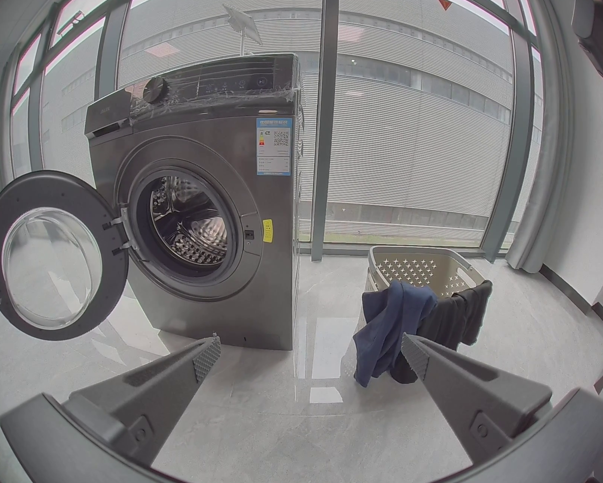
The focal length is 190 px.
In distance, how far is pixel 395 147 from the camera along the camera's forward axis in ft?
3.41

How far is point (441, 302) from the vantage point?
1.436 ft

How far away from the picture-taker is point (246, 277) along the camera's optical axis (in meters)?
0.50

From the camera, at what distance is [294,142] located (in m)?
0.34

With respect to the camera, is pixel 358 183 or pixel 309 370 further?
pixel 358 183

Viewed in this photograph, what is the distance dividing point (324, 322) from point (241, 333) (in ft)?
1.17

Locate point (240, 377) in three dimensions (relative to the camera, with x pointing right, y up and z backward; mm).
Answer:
(-206, -455, -555)

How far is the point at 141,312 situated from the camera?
739mm

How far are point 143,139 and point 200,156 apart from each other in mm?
160

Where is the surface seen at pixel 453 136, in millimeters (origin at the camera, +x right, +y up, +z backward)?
(1006, 694, -973)

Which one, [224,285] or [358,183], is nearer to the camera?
[224,285]

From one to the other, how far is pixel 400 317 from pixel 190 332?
712 millimetres

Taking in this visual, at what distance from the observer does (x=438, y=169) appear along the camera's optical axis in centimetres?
108.3

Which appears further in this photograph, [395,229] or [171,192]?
[395,229]

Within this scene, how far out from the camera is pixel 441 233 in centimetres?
130.3

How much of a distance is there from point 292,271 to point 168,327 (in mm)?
595

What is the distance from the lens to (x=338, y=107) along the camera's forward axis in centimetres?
95.2
